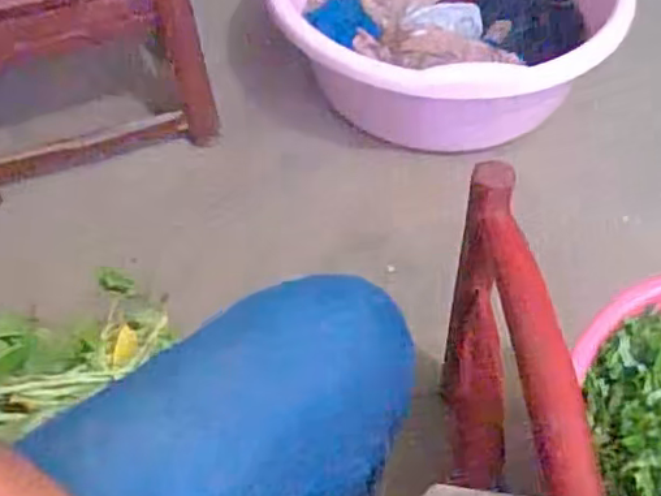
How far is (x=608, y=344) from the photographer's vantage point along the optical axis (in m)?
0.575

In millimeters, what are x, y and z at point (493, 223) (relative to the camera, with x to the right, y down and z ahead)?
(134, -21, 596)

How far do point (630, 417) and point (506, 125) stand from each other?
0.655 metres

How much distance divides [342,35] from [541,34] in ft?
1.203

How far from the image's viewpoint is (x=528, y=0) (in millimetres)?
1193

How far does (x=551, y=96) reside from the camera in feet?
3.413

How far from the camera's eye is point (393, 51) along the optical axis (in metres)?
1.101

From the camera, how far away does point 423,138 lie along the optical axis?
3.765 ft

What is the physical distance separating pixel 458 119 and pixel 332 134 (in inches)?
7.68

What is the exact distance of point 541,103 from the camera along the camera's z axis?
105.4 cm

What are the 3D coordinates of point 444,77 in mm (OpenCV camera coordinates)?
(151, -223, 951)

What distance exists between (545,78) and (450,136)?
217mm

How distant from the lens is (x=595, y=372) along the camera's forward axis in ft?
1.870

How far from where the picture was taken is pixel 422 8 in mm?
1167

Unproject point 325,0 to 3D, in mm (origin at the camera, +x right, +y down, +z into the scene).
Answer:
(-4, -387, 1151)

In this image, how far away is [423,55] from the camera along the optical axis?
1.106 metres
